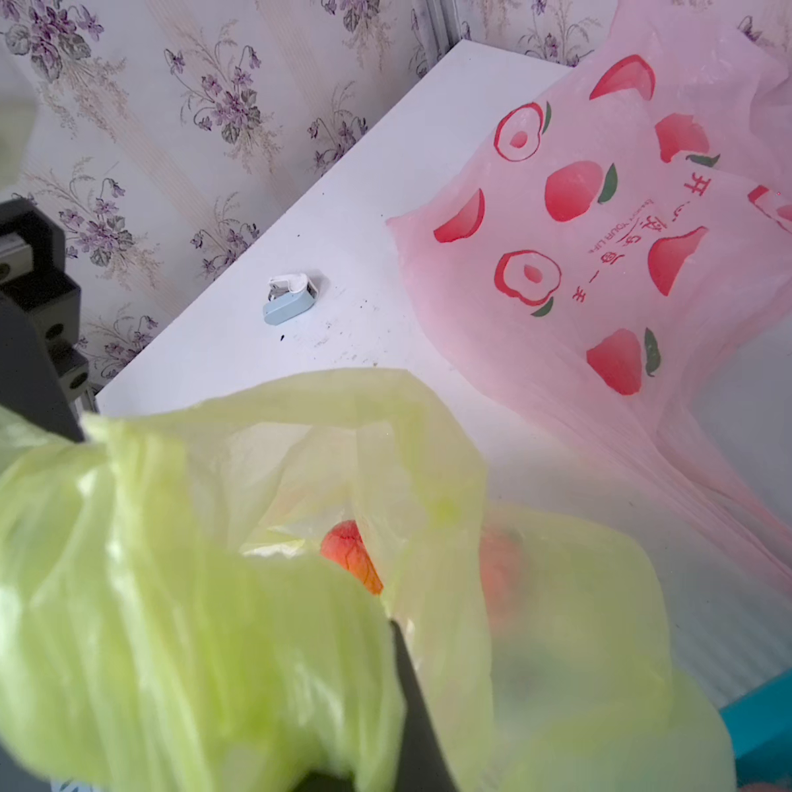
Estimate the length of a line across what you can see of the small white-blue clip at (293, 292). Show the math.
Actual size ≈ 6.3 cm
Opposite edges: (264, 307), (312, 283)
Size in pixels = √((312 - 264)² + (307 - 283)²) = 54 px
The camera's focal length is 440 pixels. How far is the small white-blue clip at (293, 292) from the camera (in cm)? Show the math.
Distance from the camera = focal length · actual size / size in pixels = 440 · 6.3 / 54 = 51.3 cm
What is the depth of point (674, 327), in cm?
35.2
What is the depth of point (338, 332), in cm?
49.2
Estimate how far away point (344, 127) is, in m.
0.68
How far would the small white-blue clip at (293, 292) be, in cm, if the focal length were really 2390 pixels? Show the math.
Distance from the camera = focal length · actual size / size in pixels = 2390 · 6.3 / 54 = 278.8 cm
